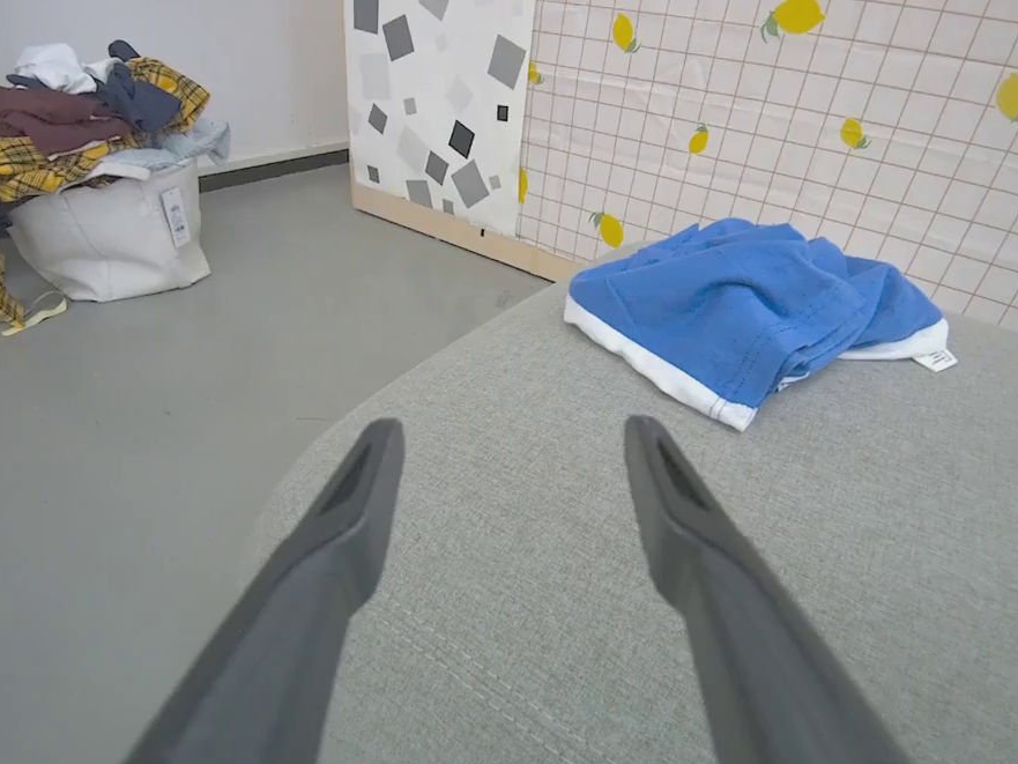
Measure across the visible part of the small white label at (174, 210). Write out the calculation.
Physical span: about 10.5 cm
Edges: (169, 190), (183, 244)
Apparent span = sqrt((183 - 169)^2 + (244 - 190)^2) = 56 px
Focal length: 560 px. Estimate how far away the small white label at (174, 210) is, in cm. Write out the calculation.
Distance = focal length * physical span / apparent span = 560 * 10.5 / 56 = 105.0 cm
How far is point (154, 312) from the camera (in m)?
1.124
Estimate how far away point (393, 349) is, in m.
1.058
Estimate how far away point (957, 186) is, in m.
0.785
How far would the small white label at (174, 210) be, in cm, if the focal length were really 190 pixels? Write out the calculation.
Distance = focal length * physical span / apparent span = 190 * 10.5 / 56 = 35.6 cm
